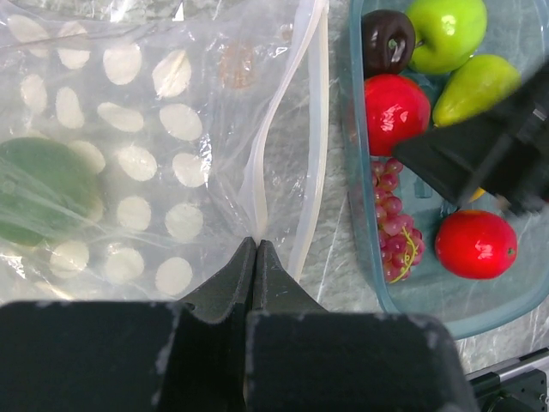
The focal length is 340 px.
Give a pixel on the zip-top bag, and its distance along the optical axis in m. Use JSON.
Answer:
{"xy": [155, 103], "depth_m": 0.289}

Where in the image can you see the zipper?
[317,129]

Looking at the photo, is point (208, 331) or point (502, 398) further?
point (502, 398)

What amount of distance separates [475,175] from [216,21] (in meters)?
0.25

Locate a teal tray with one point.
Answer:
[446, 322]

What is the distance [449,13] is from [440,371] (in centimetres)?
36.5

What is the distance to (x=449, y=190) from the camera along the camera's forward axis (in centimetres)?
23.4

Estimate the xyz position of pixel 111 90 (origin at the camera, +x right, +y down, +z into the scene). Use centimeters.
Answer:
(-13.4, -9.8, 27.7)

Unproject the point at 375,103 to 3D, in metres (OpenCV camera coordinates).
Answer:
(0.090, -0.093, 0.296)

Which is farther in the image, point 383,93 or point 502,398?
point 502,398

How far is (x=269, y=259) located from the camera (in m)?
0.12

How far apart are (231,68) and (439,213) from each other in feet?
0.96

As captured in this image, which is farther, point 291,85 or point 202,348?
point 291,85

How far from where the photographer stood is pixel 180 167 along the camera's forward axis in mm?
294

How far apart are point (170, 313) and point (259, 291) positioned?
0.185ft

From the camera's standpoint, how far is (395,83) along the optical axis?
0.30 metres

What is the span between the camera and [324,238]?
0.35 meters

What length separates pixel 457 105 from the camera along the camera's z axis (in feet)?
1.16

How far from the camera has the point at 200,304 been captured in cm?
7.7

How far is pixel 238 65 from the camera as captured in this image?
31.2 centimetres
